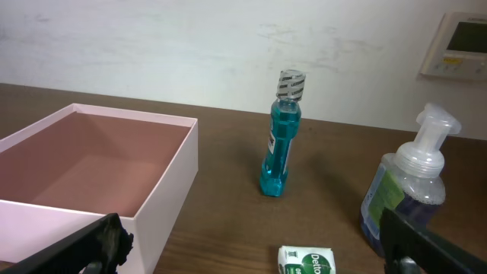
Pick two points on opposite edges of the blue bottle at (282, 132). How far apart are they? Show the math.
Actual span ≈ 3.2 cm
Edge pixels: (270, 131), (295, 135)
Span in pixels = √((295 − 270)² + (135 − 131)²) = 25 px
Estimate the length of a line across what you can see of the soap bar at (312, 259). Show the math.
Actual span ≈ 5.4 cm
Edge pixels: (278, 259), (333, 259)
Span in pixels = 333 − 278 = 55 px
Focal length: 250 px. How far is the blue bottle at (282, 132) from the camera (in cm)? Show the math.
Distance = focal length × actual span ÷ span in pixels = 250 × 3.2 ÷ 25 = 32.0 cm
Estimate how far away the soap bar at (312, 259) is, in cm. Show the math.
Distance = focal length × actual span ÷ span in pixels = 250 × 5.4 ÷ 55 = 24.5 cm
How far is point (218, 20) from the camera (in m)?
0.538
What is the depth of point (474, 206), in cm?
38.1
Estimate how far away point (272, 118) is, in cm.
31.2
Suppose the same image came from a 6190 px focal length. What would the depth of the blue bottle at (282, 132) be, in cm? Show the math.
Distance = focal length × actual span ÷ span in pixels = 6190 × 3.2 ÷ 25 = 792.3 cm
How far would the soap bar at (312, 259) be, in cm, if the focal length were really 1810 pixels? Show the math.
Distance = focal length × actual span ÷ span in pixels = 1810 × 5.4 ÷ 55 = 177.7 cm
